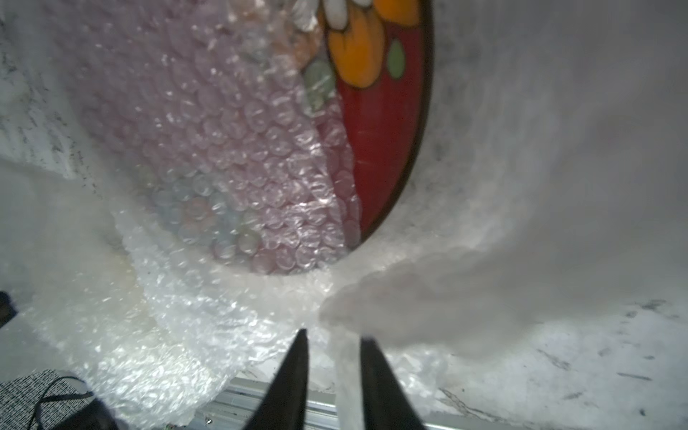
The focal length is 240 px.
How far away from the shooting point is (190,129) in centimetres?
9.1

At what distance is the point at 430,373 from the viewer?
0.485 ft

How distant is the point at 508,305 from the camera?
0.117m

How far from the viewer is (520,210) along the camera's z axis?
3.88 inches

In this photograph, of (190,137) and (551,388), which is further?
(551,388)

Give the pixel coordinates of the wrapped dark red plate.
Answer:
(387,141)

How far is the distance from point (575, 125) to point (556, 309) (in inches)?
3.07

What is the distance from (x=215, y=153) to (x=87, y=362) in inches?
6.15

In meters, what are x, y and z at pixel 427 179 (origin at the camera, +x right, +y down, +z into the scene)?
(0.040, -0.012, 0.104)

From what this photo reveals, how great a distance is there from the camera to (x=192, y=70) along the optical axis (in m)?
0.082

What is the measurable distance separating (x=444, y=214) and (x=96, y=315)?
0.205 m

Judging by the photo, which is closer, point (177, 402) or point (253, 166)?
point (253, 166)

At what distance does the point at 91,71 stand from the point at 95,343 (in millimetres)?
145

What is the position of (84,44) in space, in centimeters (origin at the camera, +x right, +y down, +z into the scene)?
(-9.6, -5.8, 9.1)

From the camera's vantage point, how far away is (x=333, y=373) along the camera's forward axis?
181mm

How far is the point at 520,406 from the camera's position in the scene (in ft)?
0.466

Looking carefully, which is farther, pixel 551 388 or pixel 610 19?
pixel 551 388

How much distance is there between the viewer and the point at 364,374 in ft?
0.265

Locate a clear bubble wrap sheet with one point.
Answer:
[223,148]
